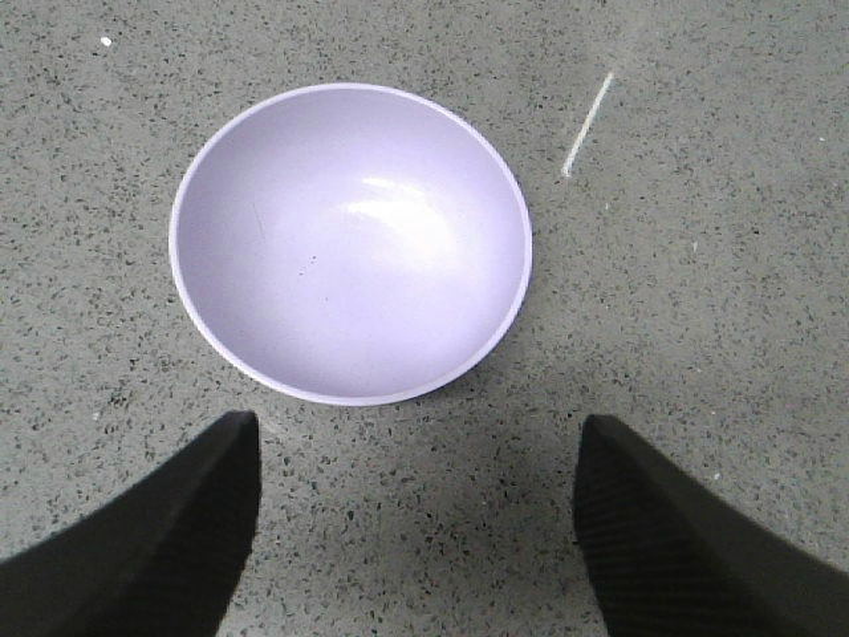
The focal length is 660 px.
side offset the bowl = Left 3.1 centimetres.
